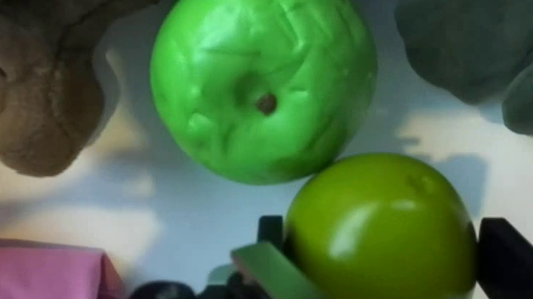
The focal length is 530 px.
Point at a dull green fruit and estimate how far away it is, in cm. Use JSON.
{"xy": [382, 248], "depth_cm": 14.5}
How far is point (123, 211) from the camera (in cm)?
24.4
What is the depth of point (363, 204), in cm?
14.9
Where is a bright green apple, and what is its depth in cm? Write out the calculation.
Pixel: (262, 64)
Edges: (170, 134), (356, 11)
Apparent size = sqrt((356 - 170)**2 + (134 - 11)**2) = 223 px
Physical size ~ 7.5 cm
Depth = focal length * physical size / apparent size = 530 * 7.5 / 223 = 17.8 cm
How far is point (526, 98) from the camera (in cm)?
19.8
